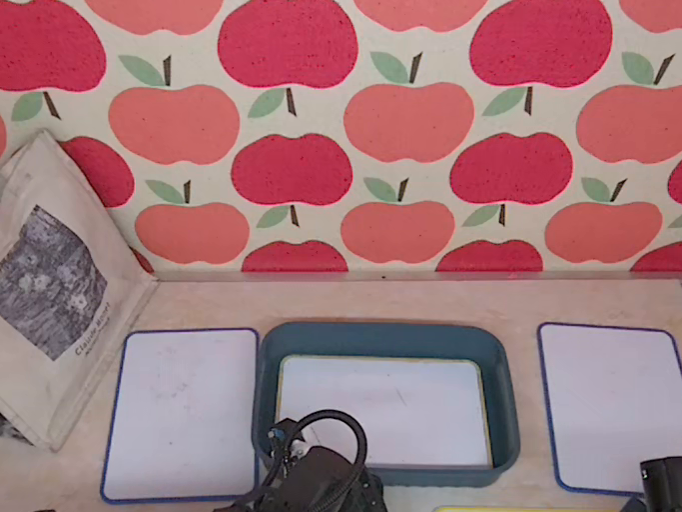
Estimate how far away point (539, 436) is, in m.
1.038
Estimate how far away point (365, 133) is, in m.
1.077
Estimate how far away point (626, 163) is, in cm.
110.9
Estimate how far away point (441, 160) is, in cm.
110.8
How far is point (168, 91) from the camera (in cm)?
102.0
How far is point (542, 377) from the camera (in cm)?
110.0
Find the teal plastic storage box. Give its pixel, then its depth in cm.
(411, 340), 106.8 cm
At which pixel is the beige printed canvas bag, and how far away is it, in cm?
(25, 323), 104.1 cm
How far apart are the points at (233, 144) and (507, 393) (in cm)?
53.8
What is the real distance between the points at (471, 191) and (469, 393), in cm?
32.5
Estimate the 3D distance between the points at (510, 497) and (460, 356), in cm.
23.2
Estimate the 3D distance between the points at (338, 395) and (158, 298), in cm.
35.8
